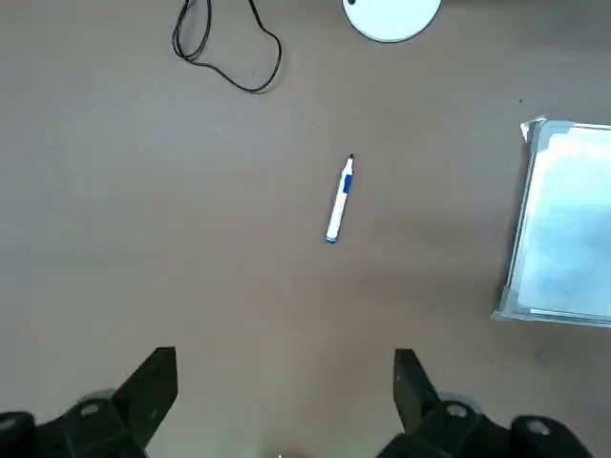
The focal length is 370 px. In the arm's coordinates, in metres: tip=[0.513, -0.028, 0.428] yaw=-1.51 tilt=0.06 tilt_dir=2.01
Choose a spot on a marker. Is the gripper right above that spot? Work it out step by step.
Marker: at (340, 199)
Spot straight below the gripper: (322, 226)
Offset right in the image: about 0.028 m
Offset up in the image: about 0.041 m
Image right, in the arm's axes = (cos(yaw), sin(yaw)) = (cos(-1.51), sin(-1.51)) = (0.061, -0.998)
Image up, in the arm's axes = (-sin(yaw), cos(yaw)) = (0.998, 0.061)
Move = offset right * image right + offset up * image up = 0.028 * (0.061, -0.998) + 0.041 * (0.998, 0.061) = (0.043, -0.025) m
Target = tip + move = (0.513, -0.028) + (0.043, -0.025) = (0.556, -0.053) m
Length of the move = sqrt(0.043^2 + (-0.025)^2) = 0.050 m
Lined up (within 0.02 m)? 0.050 >= 0.02, so no
